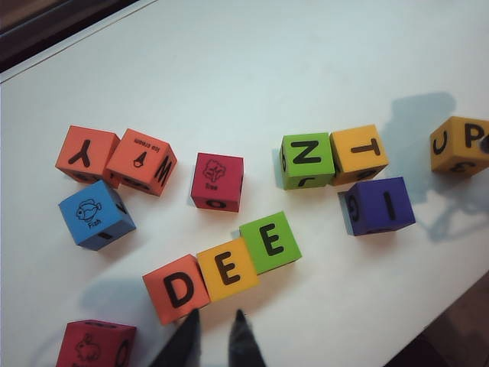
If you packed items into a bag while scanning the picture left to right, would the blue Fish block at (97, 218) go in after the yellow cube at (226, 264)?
No.
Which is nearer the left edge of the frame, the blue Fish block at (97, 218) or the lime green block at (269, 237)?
The blue Fish block.
